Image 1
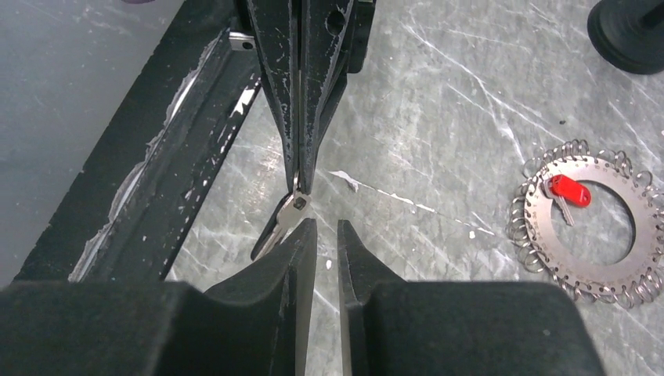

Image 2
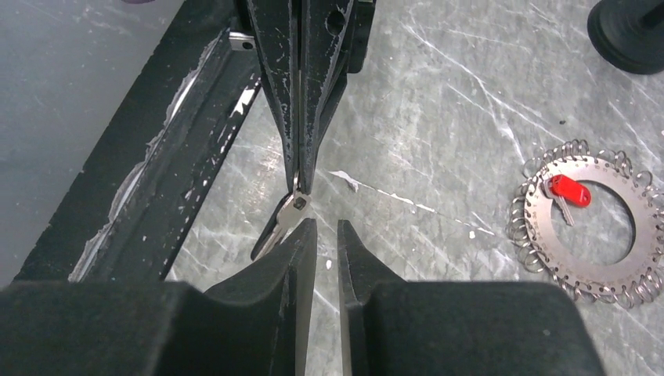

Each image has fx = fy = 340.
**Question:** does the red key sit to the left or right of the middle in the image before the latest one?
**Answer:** right

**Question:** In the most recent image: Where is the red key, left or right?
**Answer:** right

